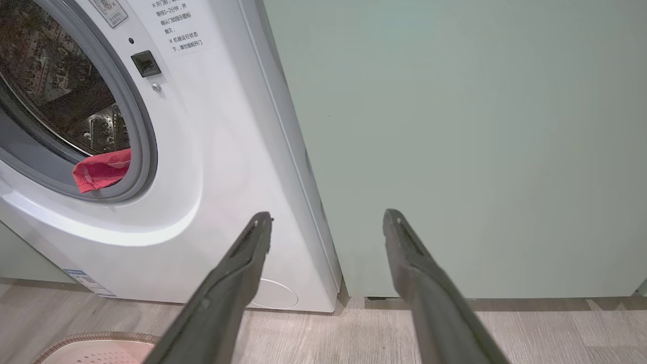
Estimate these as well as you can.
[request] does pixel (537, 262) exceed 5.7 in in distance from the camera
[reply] yes
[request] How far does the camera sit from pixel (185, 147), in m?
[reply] ~0.318 m
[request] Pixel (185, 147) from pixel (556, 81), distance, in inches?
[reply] ~14.3 in
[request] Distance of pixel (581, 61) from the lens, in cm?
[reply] ~19.3 cm
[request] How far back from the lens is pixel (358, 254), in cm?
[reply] ~37.9 cm
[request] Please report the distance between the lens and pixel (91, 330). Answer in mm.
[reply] ~623 mm
